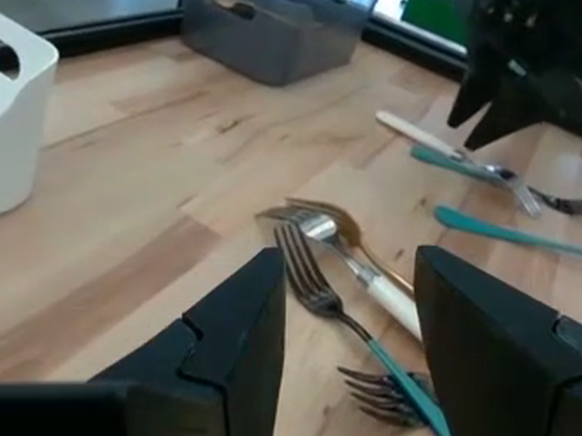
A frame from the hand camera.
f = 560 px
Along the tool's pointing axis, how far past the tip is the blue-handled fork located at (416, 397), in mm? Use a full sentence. The forward offset of the blue-handled fork located at (416, 397) from the gripper's fingertips along the tool axis is 108 mm.
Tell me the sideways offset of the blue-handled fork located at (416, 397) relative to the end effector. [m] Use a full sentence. The lateral move that lines the hand up with the blue-handled fork located at (416, 397) is 0.043 m right.
